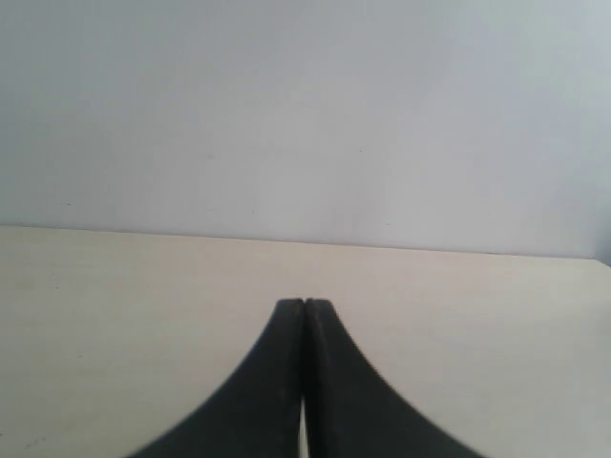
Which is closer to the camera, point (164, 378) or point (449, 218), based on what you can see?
point (164, 378)

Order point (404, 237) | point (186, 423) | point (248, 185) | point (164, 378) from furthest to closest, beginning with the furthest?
point (404, 237) → point (248, 185) → point (164, 378) → point (186, 423)

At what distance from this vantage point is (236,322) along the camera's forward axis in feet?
1.735

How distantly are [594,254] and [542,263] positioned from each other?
0.496ft

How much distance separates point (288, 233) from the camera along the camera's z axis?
0.766 meters

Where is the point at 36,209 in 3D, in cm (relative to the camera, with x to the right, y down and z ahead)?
(-36.4, 0.2, 64.8)

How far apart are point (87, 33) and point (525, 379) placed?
0.654 meters

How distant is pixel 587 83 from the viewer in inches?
30.89

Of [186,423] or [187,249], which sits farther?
[187,249]

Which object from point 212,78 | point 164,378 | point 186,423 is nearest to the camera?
point 186,423

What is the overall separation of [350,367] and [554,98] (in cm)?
83.2

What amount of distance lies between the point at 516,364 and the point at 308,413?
549 mm

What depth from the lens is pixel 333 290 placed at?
2.117 feet

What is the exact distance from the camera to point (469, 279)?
77.5 centimetres

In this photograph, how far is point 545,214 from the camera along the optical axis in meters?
0.891

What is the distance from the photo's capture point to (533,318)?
2.262 ft

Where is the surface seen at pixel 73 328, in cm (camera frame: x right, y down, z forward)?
(-22.7, 11.9, 46.8)

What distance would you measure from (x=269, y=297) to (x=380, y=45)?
38.2cm

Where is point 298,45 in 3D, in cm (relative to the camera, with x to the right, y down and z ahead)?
(-0.7, -22.0, 63.9)

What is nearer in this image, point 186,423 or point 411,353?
point 186,423

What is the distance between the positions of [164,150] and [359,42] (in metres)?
0.310

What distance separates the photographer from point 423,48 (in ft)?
2.251

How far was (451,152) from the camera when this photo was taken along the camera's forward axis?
0.776 m
